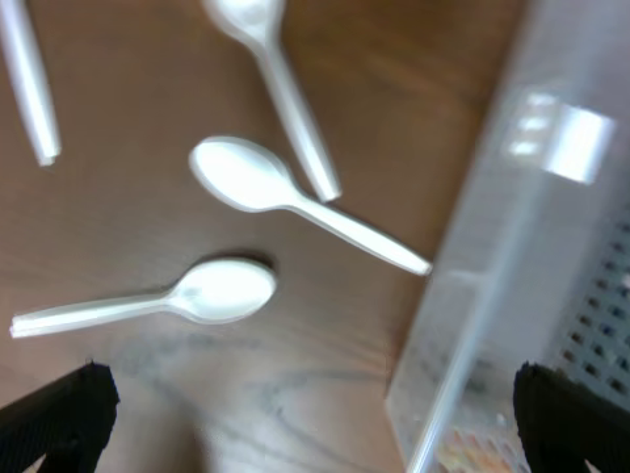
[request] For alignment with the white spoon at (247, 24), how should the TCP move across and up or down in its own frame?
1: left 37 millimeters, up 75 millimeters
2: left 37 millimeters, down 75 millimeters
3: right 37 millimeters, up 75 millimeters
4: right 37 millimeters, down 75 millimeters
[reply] 1: left 37 millimeters, up 75 millimeters
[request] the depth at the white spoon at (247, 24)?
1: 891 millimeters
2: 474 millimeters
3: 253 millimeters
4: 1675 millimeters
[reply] 3: 253 millimeters
